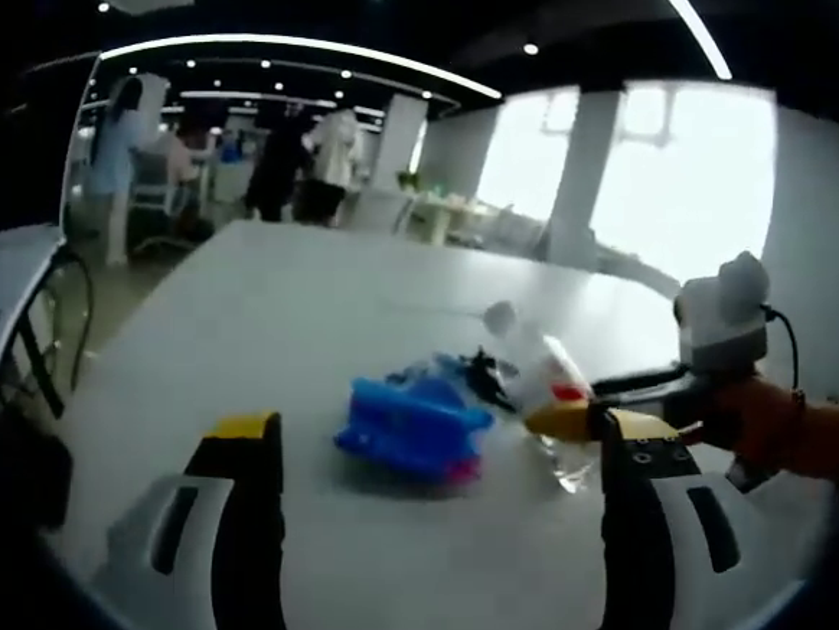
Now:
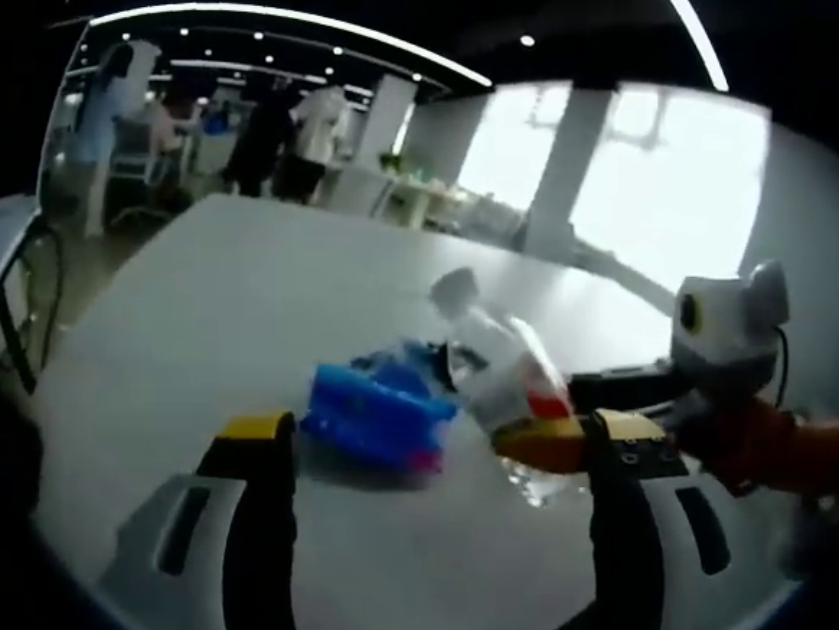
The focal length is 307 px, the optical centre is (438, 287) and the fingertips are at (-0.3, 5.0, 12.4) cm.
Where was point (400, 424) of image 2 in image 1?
[436, 435]
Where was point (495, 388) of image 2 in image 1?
[524, 395]
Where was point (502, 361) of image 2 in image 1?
[530, 368]
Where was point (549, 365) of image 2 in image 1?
[575, 371]
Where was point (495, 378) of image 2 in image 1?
[524, 385]
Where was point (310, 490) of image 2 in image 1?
[350, 503]
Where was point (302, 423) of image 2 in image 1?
[336, 438]
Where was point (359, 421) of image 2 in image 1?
[397, 435]
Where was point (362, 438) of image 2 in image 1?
[400, 451]
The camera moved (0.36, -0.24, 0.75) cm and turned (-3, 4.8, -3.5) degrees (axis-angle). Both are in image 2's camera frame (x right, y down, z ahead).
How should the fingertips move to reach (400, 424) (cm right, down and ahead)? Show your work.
In image 1: (436, 435)
Lens distortion: small
With the camera's turn undone = (436, 435) rotated by (3, -4.8, 3.5) degrees = (402, 415)
Parallax in y = 415 − 424 = -9 px, too small to triangulate
Depth ≈ 24.6 cm
Right of the camera ≈ -3.4 cm
Down from the camera ≈ 11.9 cm
From the fingertips = (right, down, depth) − fingertips = (-3.4, 11.9, 24.6) − (-0.3, 5.0, 12.4) = (-3.1, 6.9, 12.2) cm
Between the fingers? no
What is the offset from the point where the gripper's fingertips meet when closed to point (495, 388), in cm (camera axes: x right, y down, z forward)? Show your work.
In image 1: (524, 395)
Lens distortion: too large to triangulate
Depth ≈ 15.9 cm
Right of the camera ≈ 3.1 cm
Down from the camera ≈ 5.5 cm
From the fingertips = (right, down, depth) − fingertips = (3.1, 5.5, 15.9) − (-0.3, 5.0, 12.4) = (3.4, 0.5, 3.5) cm
Between the fingers? no
